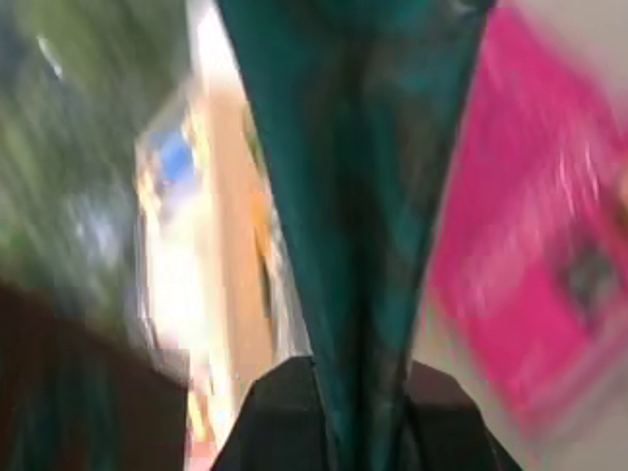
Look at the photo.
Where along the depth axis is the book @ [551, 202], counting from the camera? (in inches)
16 inches.
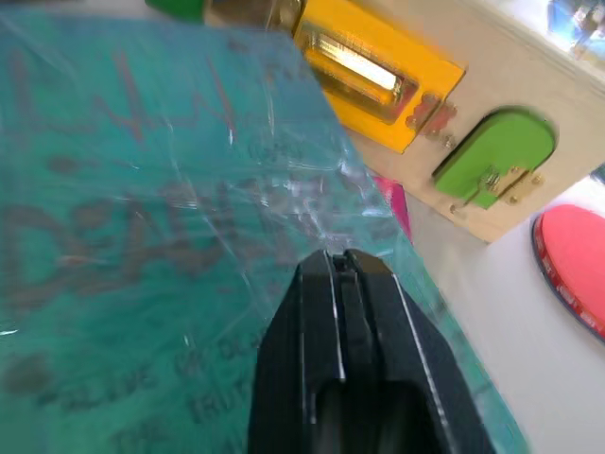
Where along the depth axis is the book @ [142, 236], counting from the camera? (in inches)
4 inches.
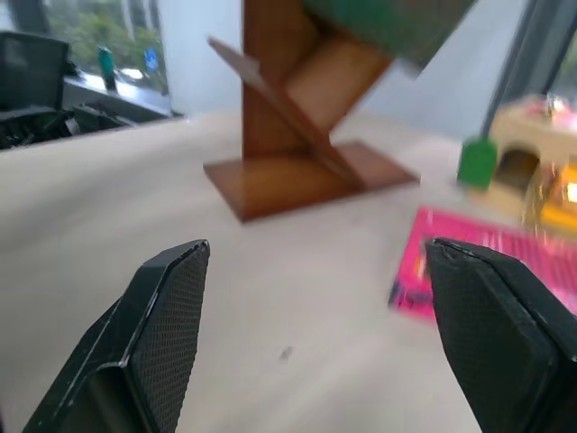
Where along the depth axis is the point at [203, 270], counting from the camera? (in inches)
4 inches.
